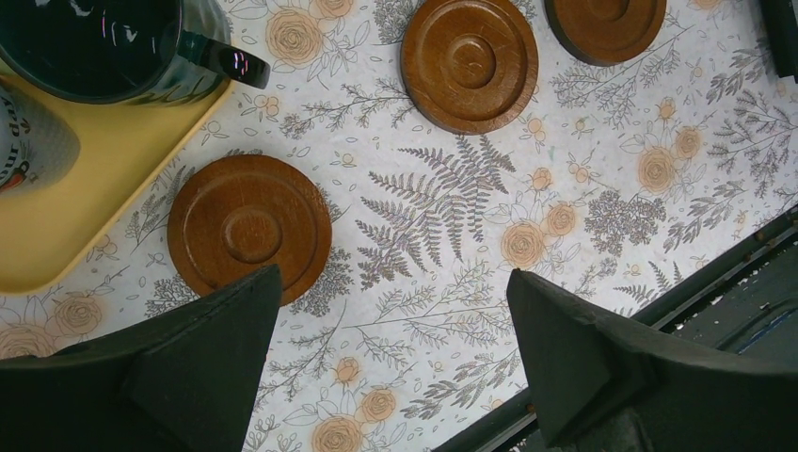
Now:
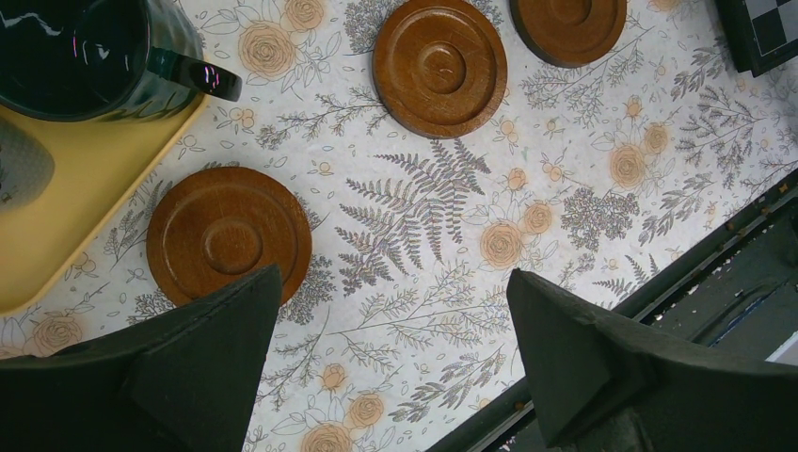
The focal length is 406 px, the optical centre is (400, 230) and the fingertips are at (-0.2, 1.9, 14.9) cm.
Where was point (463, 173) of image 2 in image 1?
[487, 171]
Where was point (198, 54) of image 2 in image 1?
[226, 38]
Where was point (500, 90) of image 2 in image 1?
[529, 87]
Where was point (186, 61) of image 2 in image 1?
[216, 46]
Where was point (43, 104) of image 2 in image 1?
[72, 85]
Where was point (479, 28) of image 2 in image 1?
[511, 22]
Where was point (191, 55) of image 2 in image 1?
[220, 39]
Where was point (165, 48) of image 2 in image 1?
[195, 32]
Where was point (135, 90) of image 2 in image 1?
[164, 75]
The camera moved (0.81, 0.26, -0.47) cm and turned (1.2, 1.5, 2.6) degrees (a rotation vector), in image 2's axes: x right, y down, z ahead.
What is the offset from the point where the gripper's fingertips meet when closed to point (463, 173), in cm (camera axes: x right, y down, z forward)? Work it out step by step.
Match in image 1: (487, 171)
Lens distortion: small, but the parallax is too slight for a reliable depth
Estimated depth ≈ 33.3 cm
Right of the camera = (x - centre x) · depth / focal length = (463 - 400) · 33.3 / 406 = 5.2 cm
Down from the camera = (y - centre y) · depth / focal length = (173 - 230) · 33.3 / 406 = -4.7 cm
From the fingertips = (right, down, depth) - fingertips = (5.2, -4.7, 33.3) - (-0.2, 1.9, 14.9) = (5.4, -6.6, 18.4) cm
Between the fingers? no
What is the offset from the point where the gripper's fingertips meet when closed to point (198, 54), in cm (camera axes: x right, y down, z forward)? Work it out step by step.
Match in image 1: (226, 38)
Lens distortion: small
Without the rotation = (226, 38) rotated by (-1.2, -1.5, -2.6) degrees = (207, 54)
Parallax in x = 207 - 198 = 9 px, too small to triangulate
Estimated depth ≈ 24.8 cm
Right of the camera ≈ -12.5 cm
Down from the camera ≈ -10.9 cm
From the fingertips = (right, down, depth) - fingertips = (-12.5, -10.9, 24.8) - (-0.2, 1.9, 14.9) = (-12.3, -12.8, 9.9) cm
Between the fingers? no
